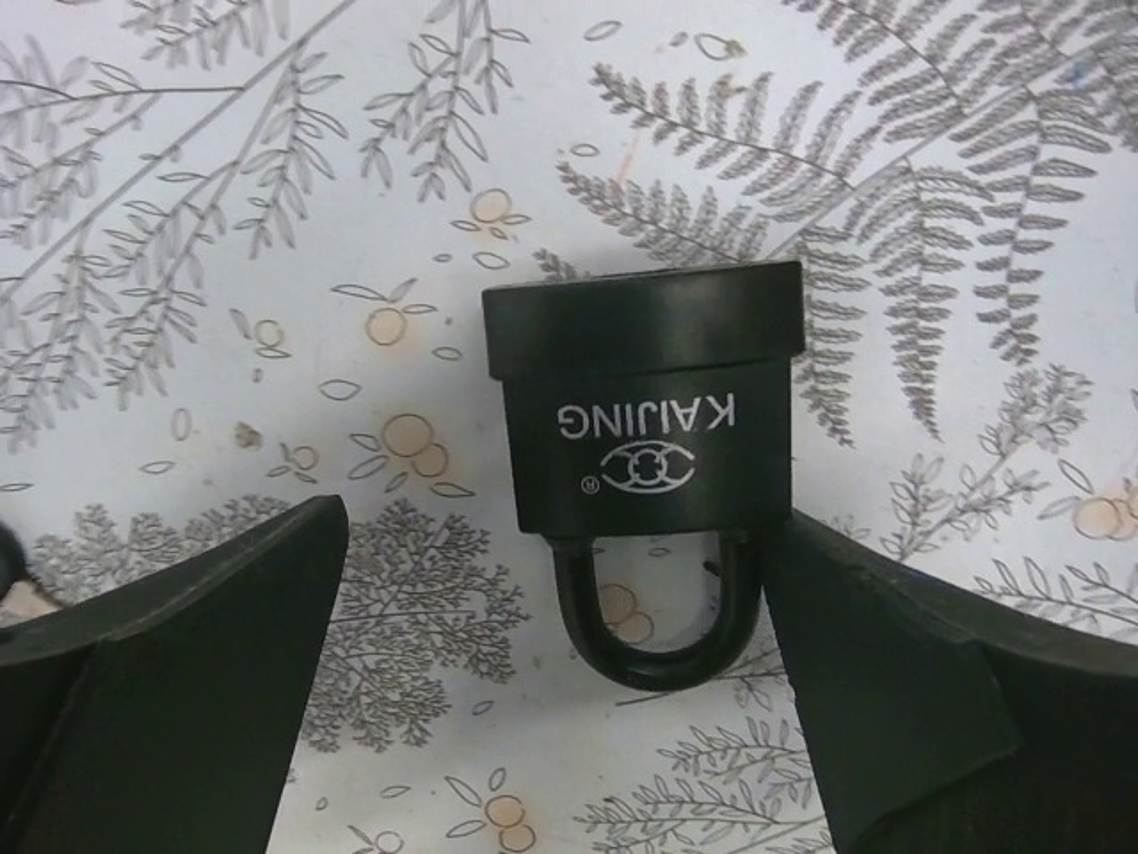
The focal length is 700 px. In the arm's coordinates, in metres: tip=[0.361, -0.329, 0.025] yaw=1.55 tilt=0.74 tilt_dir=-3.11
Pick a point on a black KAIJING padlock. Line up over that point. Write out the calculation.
Black KAIJING padlock: pixel (646, 381)
Where the gripper would land: (548, 517)
Error right in the image ≈ 0.018 m
Error up in the image ≈ 0.031 m
Image right, in the arm's axes = (cos(yaw), sin(yaw)) = (cos(1.55), sin(1.55)) = (0.021, 1.000)
Image up, in the arm's axes = (-sin(yaw), cos(yaw)) = (-1.000, 0.021)
Move = error right × image right + error up × image up = 0.018 × (0.021, 1.000) + 0.031 × (-1.000, 0.021) = (-0.031, 0.019) m
New position = tip + move = (0.361, -0.329) + (-0.031, 0.019) = (0.330, -0.310) m
Distance to move = √((-0.031)² + 0.019²) = 0.036 m
Already lined up (within 0.02 m)? 0.036 ≥ 0.02, so no
